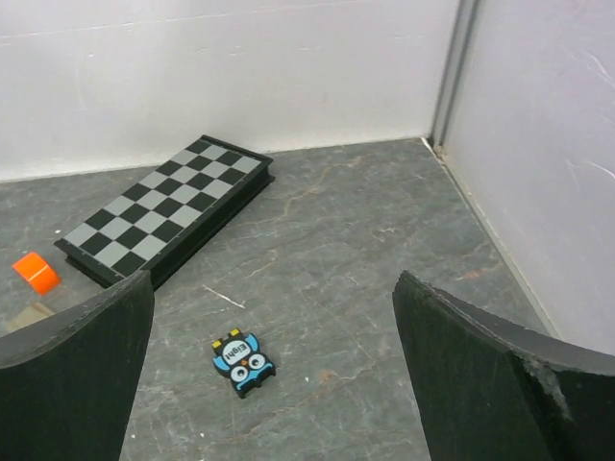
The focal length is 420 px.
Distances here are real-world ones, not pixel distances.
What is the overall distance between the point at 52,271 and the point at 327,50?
53.2 centimetres

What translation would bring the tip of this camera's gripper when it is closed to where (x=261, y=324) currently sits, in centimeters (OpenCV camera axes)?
(-4.4, 9.7, 35.7)

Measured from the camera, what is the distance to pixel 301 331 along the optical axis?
0.50 metres

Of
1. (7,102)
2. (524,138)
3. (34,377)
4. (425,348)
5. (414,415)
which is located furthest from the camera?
(7,102)

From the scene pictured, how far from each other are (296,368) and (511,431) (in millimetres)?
409

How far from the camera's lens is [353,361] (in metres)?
0.47

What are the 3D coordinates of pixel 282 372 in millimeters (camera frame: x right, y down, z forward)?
(-29, 158, 462)

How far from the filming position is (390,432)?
417 millimetres

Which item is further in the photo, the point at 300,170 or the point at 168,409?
the point at 300,170

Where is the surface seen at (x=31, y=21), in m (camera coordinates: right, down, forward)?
(-0.406, -0.308, 0.578)

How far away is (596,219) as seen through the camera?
1.488 ft

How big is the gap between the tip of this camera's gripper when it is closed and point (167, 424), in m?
0.35

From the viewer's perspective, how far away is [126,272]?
0.52 metres

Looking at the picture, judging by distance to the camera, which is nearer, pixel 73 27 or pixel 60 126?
pixel 73 27

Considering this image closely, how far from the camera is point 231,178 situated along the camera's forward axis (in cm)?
64.5

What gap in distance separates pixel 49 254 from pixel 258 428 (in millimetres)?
412

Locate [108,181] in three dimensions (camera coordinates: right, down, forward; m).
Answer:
(-0.354, -0.088, 0.710)

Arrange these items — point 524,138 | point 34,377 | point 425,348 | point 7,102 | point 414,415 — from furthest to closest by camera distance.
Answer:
point 7,102, point 524,138, point 414,415, point 425,348, point 34,377

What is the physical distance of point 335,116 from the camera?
0.76m

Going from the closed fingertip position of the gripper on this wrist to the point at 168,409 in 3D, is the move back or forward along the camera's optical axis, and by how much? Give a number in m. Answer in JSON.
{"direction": "forward", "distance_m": 0.283}

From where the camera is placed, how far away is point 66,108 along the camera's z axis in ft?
2.21

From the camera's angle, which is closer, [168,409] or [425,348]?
[425,348]

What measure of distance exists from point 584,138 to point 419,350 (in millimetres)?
444

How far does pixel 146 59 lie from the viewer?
25.20 inches

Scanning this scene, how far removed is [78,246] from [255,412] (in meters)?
0.33

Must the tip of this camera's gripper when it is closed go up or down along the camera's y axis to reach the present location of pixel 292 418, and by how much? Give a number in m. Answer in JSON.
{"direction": "down", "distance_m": 0.176}

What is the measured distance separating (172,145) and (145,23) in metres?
0.21
